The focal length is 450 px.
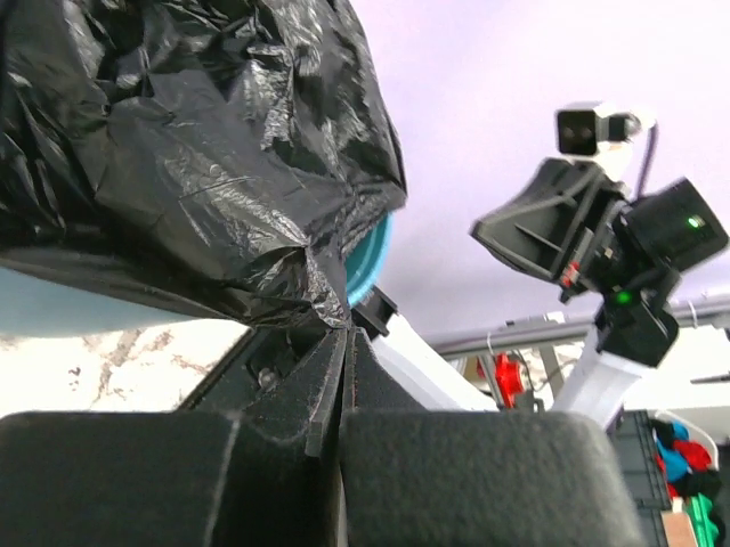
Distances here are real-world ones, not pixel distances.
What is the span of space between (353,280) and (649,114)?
311 millimetres

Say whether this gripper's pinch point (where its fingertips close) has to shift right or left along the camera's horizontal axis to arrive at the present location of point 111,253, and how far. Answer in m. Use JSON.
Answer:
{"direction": "left", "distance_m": 0.099}

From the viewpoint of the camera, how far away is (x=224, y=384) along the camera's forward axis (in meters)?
0.511

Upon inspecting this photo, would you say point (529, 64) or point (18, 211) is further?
point (529, 64)

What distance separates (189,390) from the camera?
0.468 metres

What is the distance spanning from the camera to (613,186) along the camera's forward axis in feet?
1.169

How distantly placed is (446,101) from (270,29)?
1.821ft

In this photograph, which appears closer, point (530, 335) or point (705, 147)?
point (705, 147)

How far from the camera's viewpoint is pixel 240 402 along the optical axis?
52.6cm

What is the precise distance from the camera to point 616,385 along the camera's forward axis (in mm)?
461

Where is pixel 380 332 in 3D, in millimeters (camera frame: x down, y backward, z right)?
(64, -544, 14)

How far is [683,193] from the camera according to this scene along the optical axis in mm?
380

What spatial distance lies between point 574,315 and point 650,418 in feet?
6.773

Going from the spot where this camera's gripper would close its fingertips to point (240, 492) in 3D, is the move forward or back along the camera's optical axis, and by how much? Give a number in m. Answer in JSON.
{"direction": "back", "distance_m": 0.112}

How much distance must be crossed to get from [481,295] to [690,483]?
6.872 ft

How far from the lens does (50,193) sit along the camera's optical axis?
0.167 metres

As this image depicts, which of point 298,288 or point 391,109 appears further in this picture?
point 391,109

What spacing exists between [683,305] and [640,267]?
38.9 centimetres

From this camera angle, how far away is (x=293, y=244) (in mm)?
190

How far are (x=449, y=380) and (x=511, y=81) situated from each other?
0.451 metres

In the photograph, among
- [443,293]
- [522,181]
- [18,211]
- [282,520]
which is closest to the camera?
[282,520]

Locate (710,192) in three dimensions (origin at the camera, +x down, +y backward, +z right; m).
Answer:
(-0.131, -0.663, 0.512)

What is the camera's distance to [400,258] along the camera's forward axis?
0.870m

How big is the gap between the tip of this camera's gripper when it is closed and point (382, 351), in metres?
0.407

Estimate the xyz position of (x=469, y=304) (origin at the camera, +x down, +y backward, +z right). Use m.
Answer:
(0.051, -0.877, 0.197)

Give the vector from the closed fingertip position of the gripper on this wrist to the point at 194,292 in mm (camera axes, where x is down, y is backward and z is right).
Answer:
(-13, -38, -66)

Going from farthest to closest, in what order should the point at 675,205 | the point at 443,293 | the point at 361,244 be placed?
the point at 443,293 > the point at 675,205 > the point at 361,244
